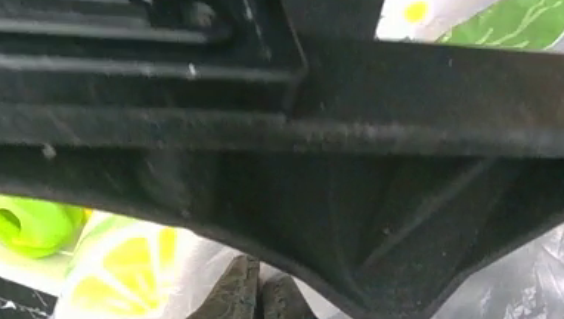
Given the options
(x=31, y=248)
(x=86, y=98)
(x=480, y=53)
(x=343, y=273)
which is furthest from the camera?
(x=31, y=248)

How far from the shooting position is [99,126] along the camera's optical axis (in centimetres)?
6.6

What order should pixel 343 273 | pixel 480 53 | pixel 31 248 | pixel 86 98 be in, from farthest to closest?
pixel 31 248 > pixel 343 273 > pixel 480 53 > pixel 86 98

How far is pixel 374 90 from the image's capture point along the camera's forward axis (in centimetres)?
7.8

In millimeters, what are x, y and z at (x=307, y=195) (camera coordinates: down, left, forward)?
(6, -4, 103)

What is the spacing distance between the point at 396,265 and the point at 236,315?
1.37 inches

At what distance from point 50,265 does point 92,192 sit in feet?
1.166

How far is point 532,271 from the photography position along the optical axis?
14.04 inches

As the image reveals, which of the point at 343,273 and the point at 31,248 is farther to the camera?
the point at 31,248

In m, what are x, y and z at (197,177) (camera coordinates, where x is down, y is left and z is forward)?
(0.003, 0.011, 0.085)

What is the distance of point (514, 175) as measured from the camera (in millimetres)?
107

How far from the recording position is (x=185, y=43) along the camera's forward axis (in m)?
0.066

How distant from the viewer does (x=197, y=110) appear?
0.221 ft

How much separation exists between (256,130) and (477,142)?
0.091 feet

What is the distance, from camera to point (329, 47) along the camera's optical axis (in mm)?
82

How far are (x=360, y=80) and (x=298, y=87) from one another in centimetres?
1.3

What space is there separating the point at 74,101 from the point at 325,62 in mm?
31

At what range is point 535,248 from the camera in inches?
14.02

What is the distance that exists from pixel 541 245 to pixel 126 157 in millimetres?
324

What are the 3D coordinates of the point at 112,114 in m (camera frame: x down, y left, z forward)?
(-0.005, 0.017, 0.066)

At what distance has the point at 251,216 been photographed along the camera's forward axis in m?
0.098

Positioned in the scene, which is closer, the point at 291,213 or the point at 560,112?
the point at 560,112
